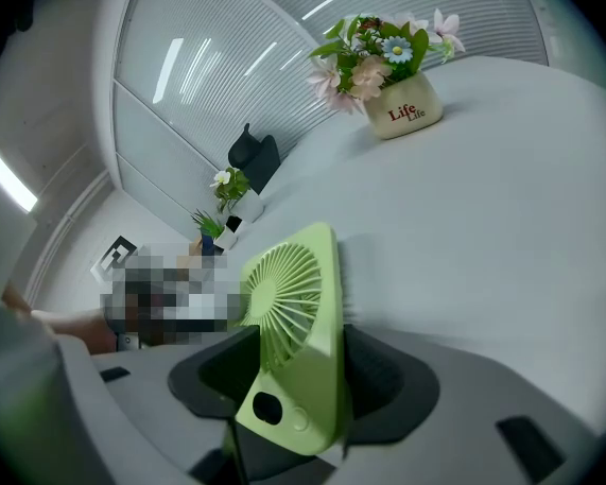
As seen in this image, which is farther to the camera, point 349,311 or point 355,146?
point 355,146

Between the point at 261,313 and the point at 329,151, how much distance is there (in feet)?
1.312

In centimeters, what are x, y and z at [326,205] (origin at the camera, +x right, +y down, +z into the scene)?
(3.4, -5.4, 22.9)

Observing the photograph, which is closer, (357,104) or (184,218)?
(357,104)

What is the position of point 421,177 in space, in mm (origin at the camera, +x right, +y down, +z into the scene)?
(124, -68, 140)

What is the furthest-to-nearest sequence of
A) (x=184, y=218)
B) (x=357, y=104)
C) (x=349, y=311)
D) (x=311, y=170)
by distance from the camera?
(x=184, y=218) > (x=311, y=170) > (x=357, y=104) > (x=349, y=311)

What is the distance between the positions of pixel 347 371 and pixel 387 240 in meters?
0.104

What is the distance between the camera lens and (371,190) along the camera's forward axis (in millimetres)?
182

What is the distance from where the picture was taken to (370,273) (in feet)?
0.401

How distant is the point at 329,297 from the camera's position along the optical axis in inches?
3.72

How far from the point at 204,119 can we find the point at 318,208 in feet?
3.855

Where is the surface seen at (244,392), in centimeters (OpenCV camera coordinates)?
(-3.3, 8.6, 6.8)

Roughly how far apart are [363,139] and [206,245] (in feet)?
4.508

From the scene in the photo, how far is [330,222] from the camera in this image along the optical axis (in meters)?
0.198

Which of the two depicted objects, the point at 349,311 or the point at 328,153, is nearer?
the point at 349,311

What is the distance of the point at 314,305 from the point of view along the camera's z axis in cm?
9.7

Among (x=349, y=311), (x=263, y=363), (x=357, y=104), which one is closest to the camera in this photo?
(x=263, y=363)

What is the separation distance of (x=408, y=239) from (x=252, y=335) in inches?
5.24

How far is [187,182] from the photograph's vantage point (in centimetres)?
135.4

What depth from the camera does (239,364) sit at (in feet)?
0.227

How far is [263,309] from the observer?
0.113m

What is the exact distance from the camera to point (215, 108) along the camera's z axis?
0.749 metres

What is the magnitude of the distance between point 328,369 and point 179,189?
2071 millimetres
